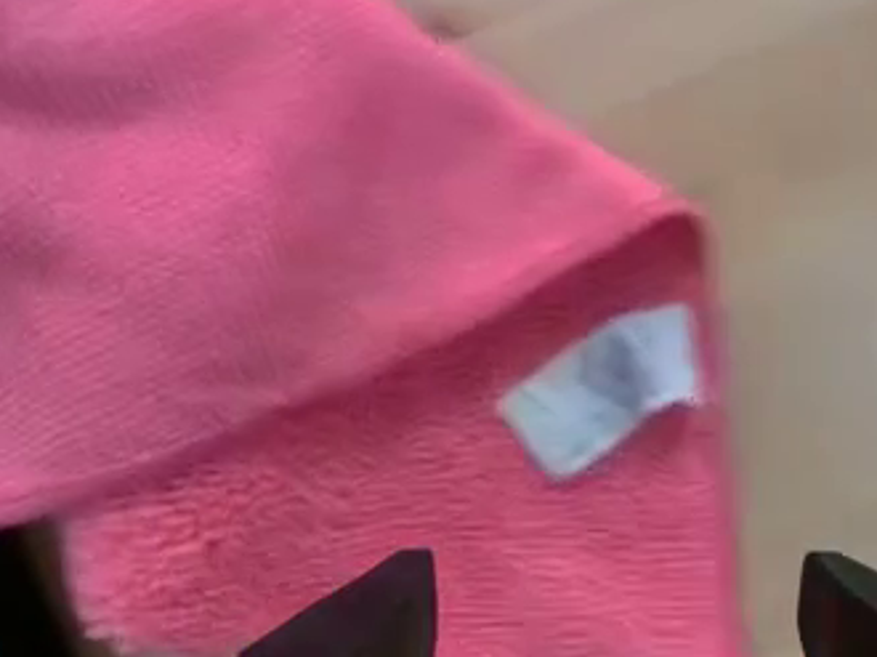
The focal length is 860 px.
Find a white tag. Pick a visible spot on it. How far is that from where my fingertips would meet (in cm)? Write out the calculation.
Where the fingertips would meet: pixel (631, 597), depth ~ 11.0 cm
White tag: pixel (599, 389), depth ~ 16.3 cm
Ahead = object depth - fingertip depth = 16.3 - 11.0 = 5.3 cm
Right of the fingertips ~ -0.1 cm
Down from the fingertips ~ -3.0 cm
Distance = sqrt(ahead**2 + right**2 + down**2) = sqrt(5.3**2 + (-0.1)**2 + (-3.0)**2) = 6.1 cm
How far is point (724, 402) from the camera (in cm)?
17.0
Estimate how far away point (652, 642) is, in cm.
16.9
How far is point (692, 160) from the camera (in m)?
0.165
